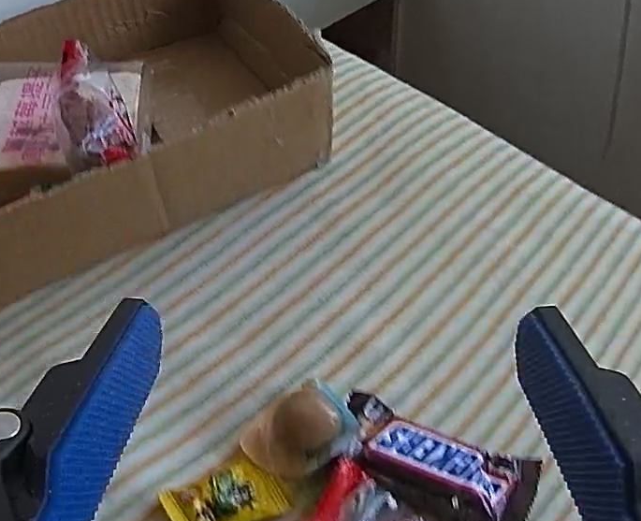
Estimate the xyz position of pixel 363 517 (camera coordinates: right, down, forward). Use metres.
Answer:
(0.014, 0.089, 0.183)

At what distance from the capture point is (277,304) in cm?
26.2

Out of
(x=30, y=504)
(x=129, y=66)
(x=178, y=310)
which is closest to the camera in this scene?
(x=30, y=504)

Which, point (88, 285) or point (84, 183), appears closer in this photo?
point (84, 183)

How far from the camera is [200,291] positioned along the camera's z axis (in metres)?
0.267

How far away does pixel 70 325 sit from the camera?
9.94 inches

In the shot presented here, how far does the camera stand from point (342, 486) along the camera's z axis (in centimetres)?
19.2

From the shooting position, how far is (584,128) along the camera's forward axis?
63.1 centimetres

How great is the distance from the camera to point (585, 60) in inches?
22.69

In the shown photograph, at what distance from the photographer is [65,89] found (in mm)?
241

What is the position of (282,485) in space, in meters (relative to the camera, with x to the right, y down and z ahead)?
(-0.015, 0.088, 0.211)

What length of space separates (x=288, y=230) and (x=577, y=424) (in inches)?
8.40

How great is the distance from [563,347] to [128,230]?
0.219m

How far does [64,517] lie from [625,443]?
80 millimetres

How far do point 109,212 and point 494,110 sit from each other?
1.981ft

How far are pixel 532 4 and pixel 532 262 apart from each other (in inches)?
17.74

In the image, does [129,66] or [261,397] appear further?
[129,66]

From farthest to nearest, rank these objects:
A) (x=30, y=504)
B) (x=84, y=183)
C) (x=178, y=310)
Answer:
(x=178, y=310) → (x=84, y=183) → (x=30, y=504)

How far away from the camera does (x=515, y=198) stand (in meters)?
0.293

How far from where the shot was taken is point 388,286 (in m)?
0.266

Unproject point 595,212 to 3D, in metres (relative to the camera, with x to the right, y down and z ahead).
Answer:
(0.148, -0.022, 0.285)

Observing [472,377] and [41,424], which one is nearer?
[41,424]

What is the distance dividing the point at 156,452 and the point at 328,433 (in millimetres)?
71
